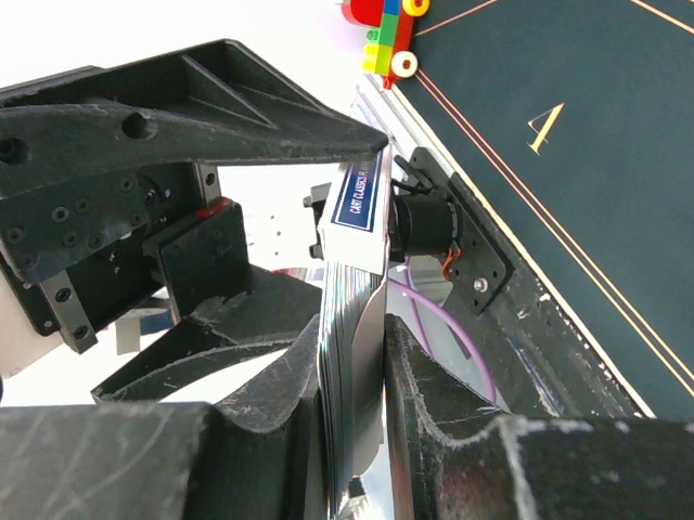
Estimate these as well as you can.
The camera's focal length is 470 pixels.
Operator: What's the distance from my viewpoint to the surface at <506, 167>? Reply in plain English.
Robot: Close to 417 millimeters.
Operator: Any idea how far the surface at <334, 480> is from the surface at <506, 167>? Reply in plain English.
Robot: I get 371 millimeters.
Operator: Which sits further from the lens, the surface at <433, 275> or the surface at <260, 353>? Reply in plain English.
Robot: The surface at <433, 275> is further.
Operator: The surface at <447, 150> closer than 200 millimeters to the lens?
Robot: no
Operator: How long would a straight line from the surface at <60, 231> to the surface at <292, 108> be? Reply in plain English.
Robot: Close to 90 millimeters.
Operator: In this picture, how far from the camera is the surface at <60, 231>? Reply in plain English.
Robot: The camera is 163 millimeters from the surface at <60, 231>.
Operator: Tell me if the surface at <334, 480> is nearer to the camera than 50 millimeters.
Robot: no
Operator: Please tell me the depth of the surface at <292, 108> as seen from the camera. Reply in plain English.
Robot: 171 millimeters, roughly.
